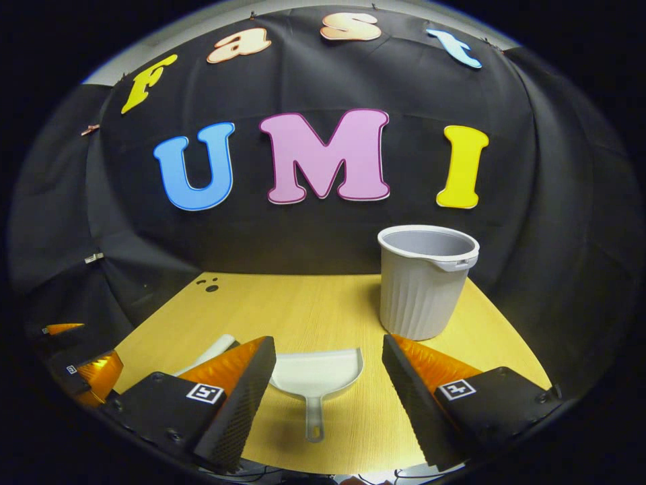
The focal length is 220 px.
camera to the garbage bin at (426, 283) longer than camera to the spot at (210, 123)? Yes or no?
no
What's the distance from my viewpoint to the dustpan at (316, 374) (centimeters)? Tell me briefly.
31.7 cm.
Would you say the spot at (311, 172) or the spot at (231, 296) is farther from the camera? Tell me briefly.
It would be the spot at (231, 296).
Give the 3D distance separating the dustpan at (316, 374) and the garbage bin at (426, 283). I need it in centimeters. Tell me briefly.
Somewhere around 26.4 cm.
Camera distance of the spot at (212, 308) (centimeters)? Tell me briefly.
Approximately 53.7 cm.
i need the depth for the spot at (318, 305)
I need it in centimeters. Tell me briefly.
About 55.9 cm.
